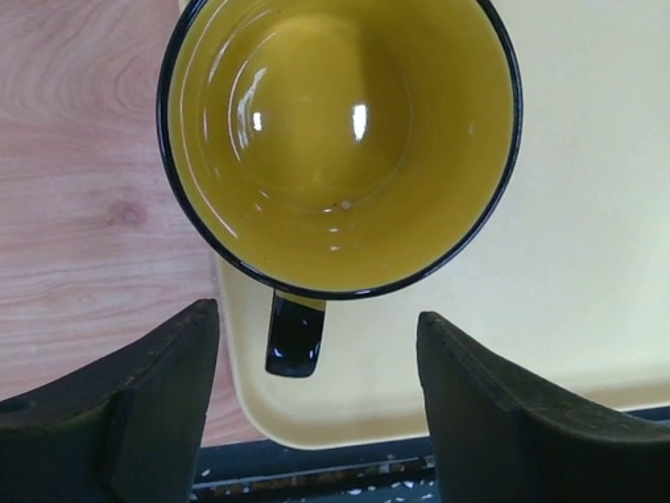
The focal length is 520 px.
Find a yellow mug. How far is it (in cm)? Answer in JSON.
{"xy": [340, 82], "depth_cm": 19.5}
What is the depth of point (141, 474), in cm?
9.1
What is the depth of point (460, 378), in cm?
10.6
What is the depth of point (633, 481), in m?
0.050
